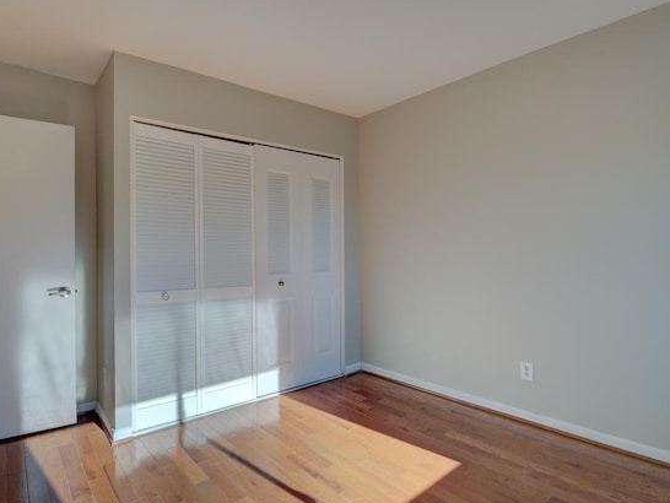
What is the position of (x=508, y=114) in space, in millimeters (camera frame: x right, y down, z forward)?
(1248, -986, 2868)

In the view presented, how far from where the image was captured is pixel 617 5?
2219 millimetres

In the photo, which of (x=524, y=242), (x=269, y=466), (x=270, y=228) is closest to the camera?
(x=269, y=466)

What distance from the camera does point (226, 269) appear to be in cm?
304

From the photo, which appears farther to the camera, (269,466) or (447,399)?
(447,399)

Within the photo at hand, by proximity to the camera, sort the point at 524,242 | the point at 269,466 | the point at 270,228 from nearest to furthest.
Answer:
1. the point at 269,466
2. the point at 524,242
3. the point at 270,228

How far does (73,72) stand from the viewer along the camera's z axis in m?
2.83

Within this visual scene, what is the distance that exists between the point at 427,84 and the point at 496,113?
623 millimetres

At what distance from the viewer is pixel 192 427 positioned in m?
2.70

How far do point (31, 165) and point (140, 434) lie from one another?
1962mm

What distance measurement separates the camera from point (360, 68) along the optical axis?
2889 millimetres

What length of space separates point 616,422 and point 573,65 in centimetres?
223

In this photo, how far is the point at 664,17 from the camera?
2.24 meters

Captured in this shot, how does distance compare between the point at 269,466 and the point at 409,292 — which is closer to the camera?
the point at 269,466

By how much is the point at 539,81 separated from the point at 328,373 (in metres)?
2.91

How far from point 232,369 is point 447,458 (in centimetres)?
166

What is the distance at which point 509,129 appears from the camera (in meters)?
2.87

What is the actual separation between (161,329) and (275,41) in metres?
2.07

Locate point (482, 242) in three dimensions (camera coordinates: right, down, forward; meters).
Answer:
(1.12, -0.07, 3.02)

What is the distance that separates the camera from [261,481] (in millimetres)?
2069

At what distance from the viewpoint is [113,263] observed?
8.37ft

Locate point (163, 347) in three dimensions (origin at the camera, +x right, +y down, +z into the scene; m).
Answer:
(-1.20, 0.67, 2.72)

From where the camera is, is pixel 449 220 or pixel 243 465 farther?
pixel 449 220
